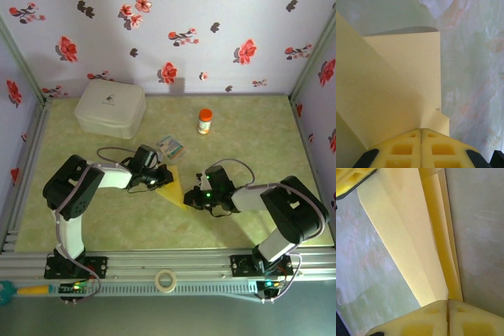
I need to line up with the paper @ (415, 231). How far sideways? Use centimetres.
Maybe 1.7cm left.
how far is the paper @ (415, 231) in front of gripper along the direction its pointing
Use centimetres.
2.5cm along the approach axis.
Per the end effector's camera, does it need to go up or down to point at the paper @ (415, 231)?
In the picture, up.
